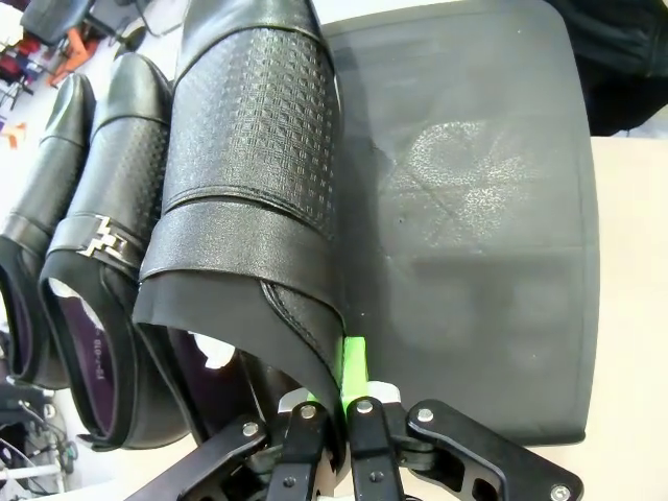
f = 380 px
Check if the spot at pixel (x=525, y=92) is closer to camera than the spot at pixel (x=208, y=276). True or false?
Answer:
false
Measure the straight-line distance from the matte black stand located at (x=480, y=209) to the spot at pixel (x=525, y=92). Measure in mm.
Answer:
about 67 millimeters
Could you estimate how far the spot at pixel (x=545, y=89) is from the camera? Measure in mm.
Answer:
about 162 millimeters
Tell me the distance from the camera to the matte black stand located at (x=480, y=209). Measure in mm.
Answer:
about 181 millimeters
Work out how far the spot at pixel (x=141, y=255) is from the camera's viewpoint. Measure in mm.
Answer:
about 184 millimeters
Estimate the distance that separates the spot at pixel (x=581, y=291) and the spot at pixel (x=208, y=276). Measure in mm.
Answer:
about 174 millimeters
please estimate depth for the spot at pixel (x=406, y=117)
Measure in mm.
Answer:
about 190 millimeters
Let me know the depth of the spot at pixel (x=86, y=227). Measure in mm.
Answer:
about 174 millimeters
